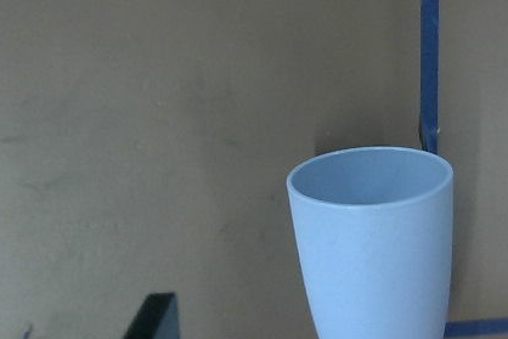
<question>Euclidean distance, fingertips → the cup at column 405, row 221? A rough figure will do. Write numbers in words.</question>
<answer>eight centimetres</answer>
